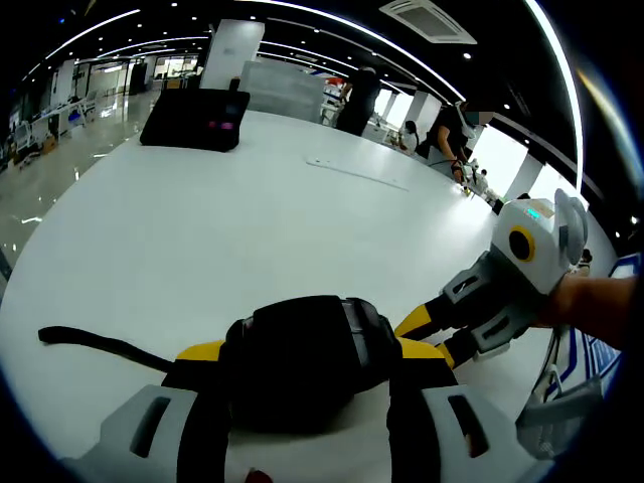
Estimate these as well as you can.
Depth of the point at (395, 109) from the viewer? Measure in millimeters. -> 5315 mm
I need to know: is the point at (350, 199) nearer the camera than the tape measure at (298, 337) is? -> no
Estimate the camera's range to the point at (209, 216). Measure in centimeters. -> 23 cm
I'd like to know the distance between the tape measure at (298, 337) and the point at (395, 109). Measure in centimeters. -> 718 cm
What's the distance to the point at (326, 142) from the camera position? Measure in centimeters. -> 65 cm
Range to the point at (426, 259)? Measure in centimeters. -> 31 cm
